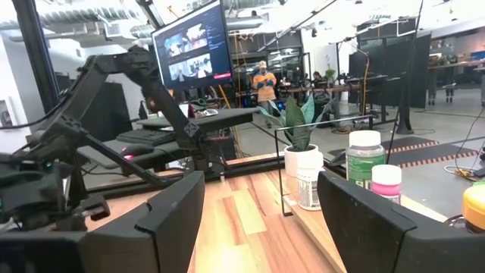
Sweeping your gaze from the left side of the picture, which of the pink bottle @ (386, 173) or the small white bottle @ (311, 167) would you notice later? The pink bottle.
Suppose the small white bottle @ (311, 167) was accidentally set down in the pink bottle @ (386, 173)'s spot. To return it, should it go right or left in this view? Left.
